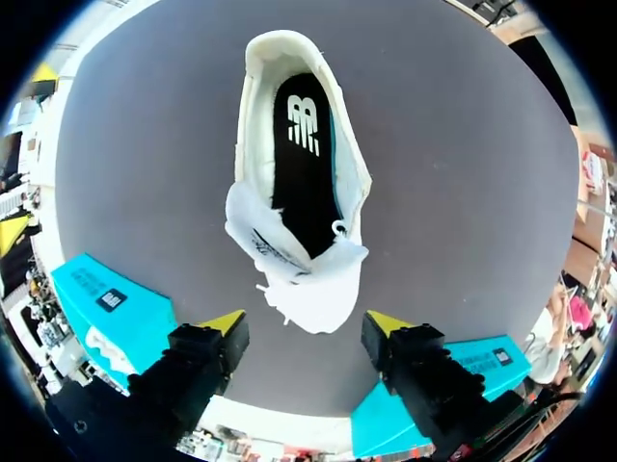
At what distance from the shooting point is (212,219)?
9.34 inches

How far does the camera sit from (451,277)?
0.790 ft

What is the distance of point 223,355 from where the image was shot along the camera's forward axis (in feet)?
0.22

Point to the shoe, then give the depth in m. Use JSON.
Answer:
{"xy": [301, 183], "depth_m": 0.182}

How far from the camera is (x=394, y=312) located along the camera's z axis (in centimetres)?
26.1

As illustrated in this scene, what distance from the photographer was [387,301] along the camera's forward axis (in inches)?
10.08

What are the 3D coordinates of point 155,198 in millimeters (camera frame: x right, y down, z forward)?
(-220, -54, 234)

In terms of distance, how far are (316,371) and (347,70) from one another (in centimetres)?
45.5

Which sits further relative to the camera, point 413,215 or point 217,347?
point 413,215

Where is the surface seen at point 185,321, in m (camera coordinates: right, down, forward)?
(-0.219, 0.156, 0.297)

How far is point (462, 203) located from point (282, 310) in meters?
0.26

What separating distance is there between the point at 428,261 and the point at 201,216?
302 millimetres

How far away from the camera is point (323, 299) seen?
183 millimetres

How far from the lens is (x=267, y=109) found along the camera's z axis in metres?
0.15

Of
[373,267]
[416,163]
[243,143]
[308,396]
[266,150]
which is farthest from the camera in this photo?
[308,396]

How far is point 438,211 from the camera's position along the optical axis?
21.6 centimetres

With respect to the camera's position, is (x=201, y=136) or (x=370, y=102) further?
(x=201, y=136)

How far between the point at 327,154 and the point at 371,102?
0.10 metres
